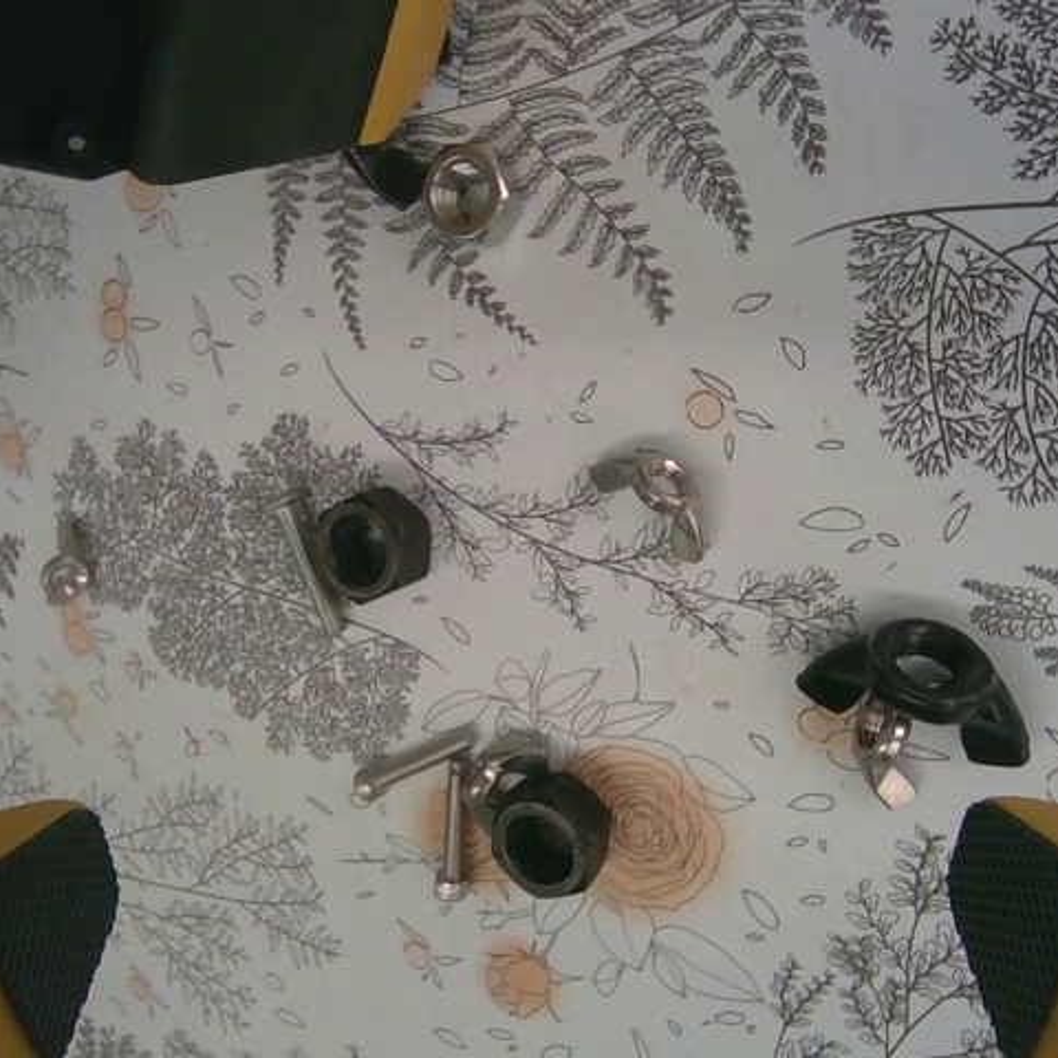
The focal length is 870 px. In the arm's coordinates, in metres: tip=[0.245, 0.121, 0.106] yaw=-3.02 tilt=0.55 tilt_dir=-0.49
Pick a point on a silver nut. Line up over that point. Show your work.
Silver nut: at (470, 199)
Going straight down, the gripper lands at: (738, 633)
Error right in the picture ≈ -0.057 m
Error up in the picture ≈ 0.088 m
Picture right, in the arm's axes = (cos(yaw), sin(yaw)) = (cos(-3.02), sin(-3.02)) = (-0.993, -0.121)
Picture up, in the arm's axes = (-sin(yaw), cos(yaw)) = (0.121, -0.993)
Move = error right * picture right + error up * picture up = -0.057 * (-0.993, -0.121) + 0.088 * (0.121, -0.993) = (0.067, -0.080) m
New position = tip + move = (0.245, 0.121) + (0.067, -0.080) = (0.312, 0.041) m
Length of the move = sqrt(0.067^2 + (-0.080)^2) = 0.104 m
Already lined up (within 0.02 m)? 0.104 >= 0.02, so no
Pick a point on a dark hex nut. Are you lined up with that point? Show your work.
Dark hex nut: at (373, 538)
Going straight down, the gripper lands at: (738, 633)
Error right in the picture ≈ -0.087 m
Error up in the picture ≈ 0.014 m
Picture right, in the arm's axes = (cos(yaw), sin(yaw)) = (cos(-3.02), sin(-3.02)) = (-0.993, -0.121)
Picture up, in the arm's axes = (-sin(yaw), cos(yaw)) = (0.121, -0.993)
Move = error right * picture right + error up * picture up = -0.087 * (-0.993, -0.121) + 0.014 * (0.121, -0.993) = (0.088, -0.003) m
New position = tip + move = (0.245, 0.121) + (0.088, -0.003) = (0.333, 0.118) m
Length of the move = sqrt(0.088^2 + (-0.003)^2) = 0.088 m
Lined up (within 0.02 m)? 0.088 >= 0.02, so no
